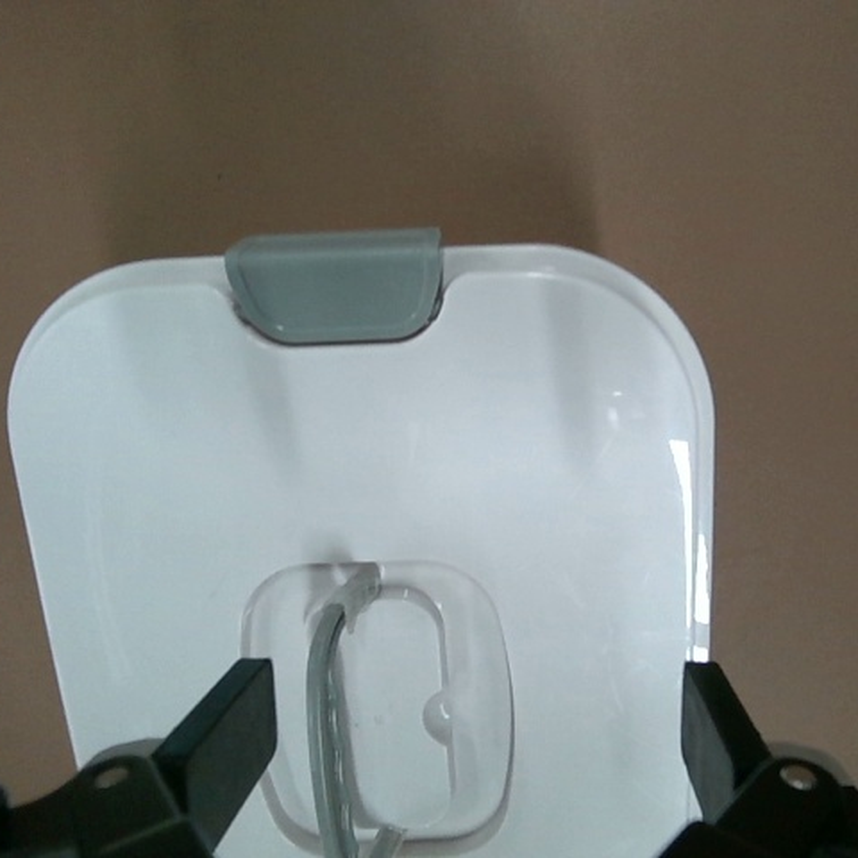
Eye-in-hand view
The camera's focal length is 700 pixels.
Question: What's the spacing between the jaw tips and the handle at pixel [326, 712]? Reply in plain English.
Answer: From the end effector fingertips to the handle at pixel [326, 712] it is 3.9 inches.

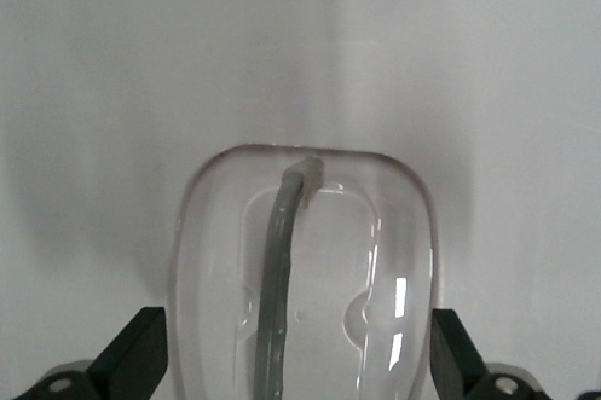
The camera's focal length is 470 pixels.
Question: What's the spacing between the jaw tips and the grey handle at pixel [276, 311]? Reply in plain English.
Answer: From the end effector fingertips to the grey handle at pixel [276, 311] it is 0.5 inches.

